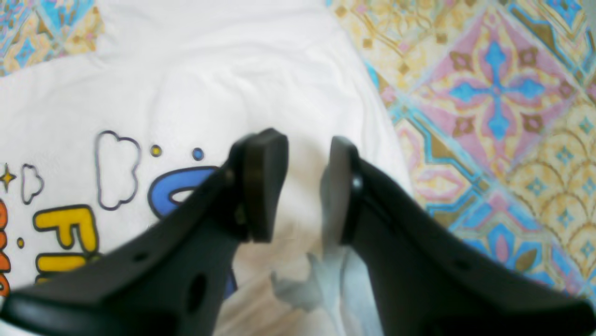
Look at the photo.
What distance separates the surface at column 306, row 45 from the T-shirt located at column 209, row 84, in mm?
88 millimeters
What distance separates the surface at column 136, row 187 from the surface at column 473, row 196, in mm?
268 millimeters
What distance separates the surface at column 4, row 280 from the surface at column 233, row 38, in mm?
319 millimeters
